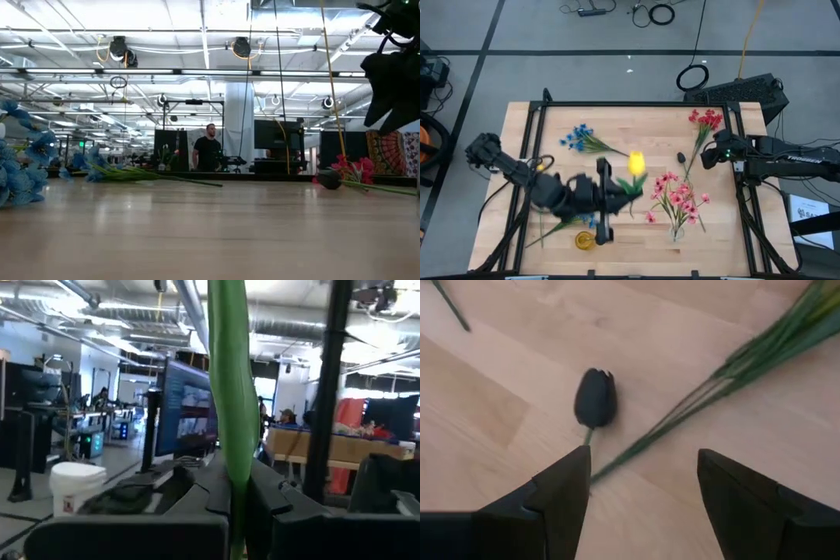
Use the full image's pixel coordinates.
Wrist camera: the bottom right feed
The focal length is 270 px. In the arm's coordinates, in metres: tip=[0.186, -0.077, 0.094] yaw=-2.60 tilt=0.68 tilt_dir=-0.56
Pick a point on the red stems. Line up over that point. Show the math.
Red stems: pixel (729, 375)
Where the gripper would land: (681, 465)
Error right in the picture ≈ 0.039 m
Error up in the picture ≈ 0.064 m
Picture right, in the arm's axes = (cos(yaw), sin(yaw)) = (cos(-2.60), sin(-2.60)) = (-0.857, -0.516)
Picture up, in the arm's axes = (-sin(yaw), cos(yaw)) = (0.516, -0.857)
Move = error right * picture right + error up * picture up = 0.039 * (-0.857, -0.516) + 0.064 * (0.516, -0.857) = (0.000, -0.075) m
New position = tip + move = (0.186, -0.077) + (0.000, -0.075) = (0.186, -0.152) m
Distance to move = sqrt(0.000^2 + (-0.075)^2) = 0.075 m
Lined up already (within 0.02 m)? 0.075 >= 0.02, so no
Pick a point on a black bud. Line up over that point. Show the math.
Black bud: pixel (595, 396)
Where the gripper would land: (681, 465)
Error right in the picture ≈ -0.058 m
Error up in the picture ≈ 0.050 m
Picture right, in the arm's axes = (cos(yaw), sin(yaw)) = (cos(-2.60), sin(-2.60)) = (-0.857, -0.516)
Picture up, in the arm's axes = (-sin(yaw), cos(yaw)) = (0.516, -0.857)
Move = error right * picture right + error up * picture up = -0.058 * (-0.857, -0.516) + 0.050 * (0.516, -0.857) = (0.076, -0.013) m
New position = tip + move = (0.186, -0.077) + (0.076, -0.013) = (0.262, -0.090) m
Distance to move = sqrt(0.076^2 + (-0.013)^2) = 0.077 m
Lined up already (within 0.02 m)? 0.077 >= 0.02, so no
